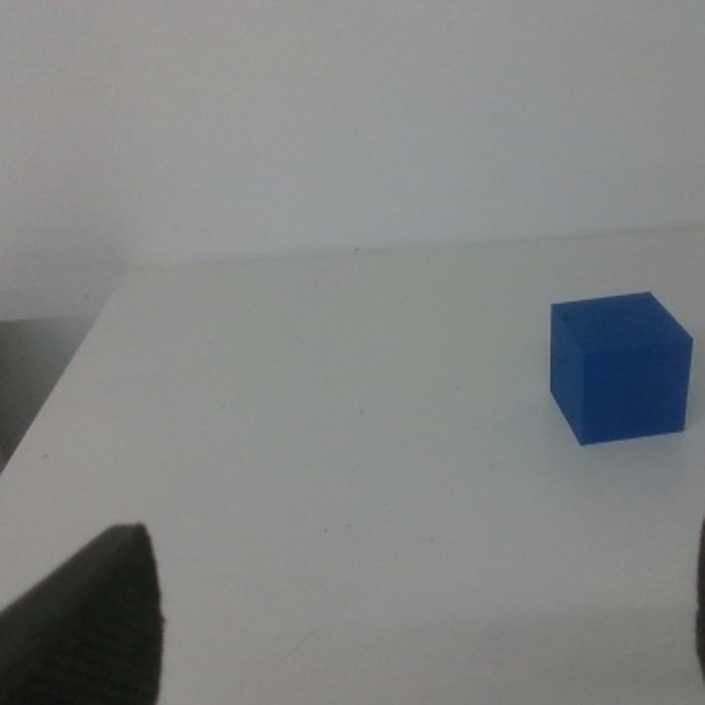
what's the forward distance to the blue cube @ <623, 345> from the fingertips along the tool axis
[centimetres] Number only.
27
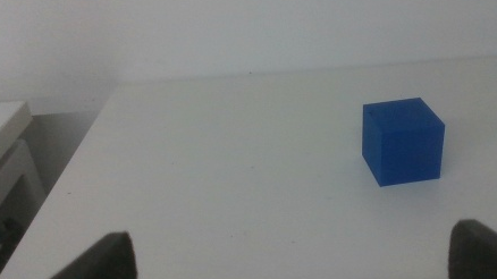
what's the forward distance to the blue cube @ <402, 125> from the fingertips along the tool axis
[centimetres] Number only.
27
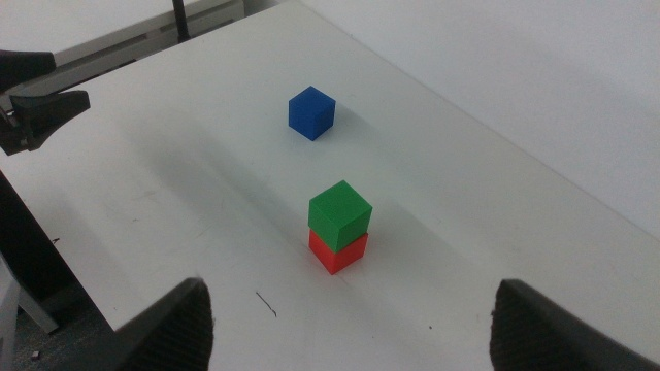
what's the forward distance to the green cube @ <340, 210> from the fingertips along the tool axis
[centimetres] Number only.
36
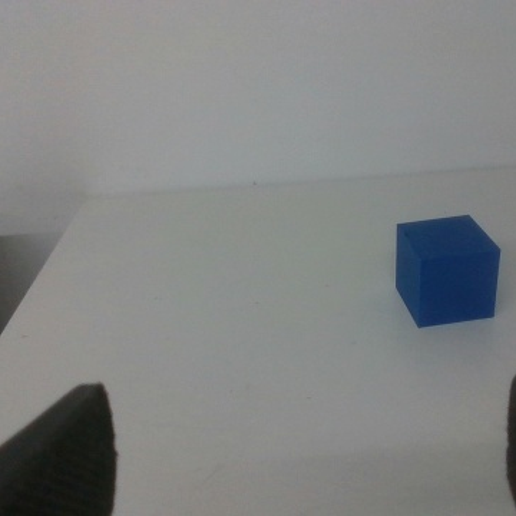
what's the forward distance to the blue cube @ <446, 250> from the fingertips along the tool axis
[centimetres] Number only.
27
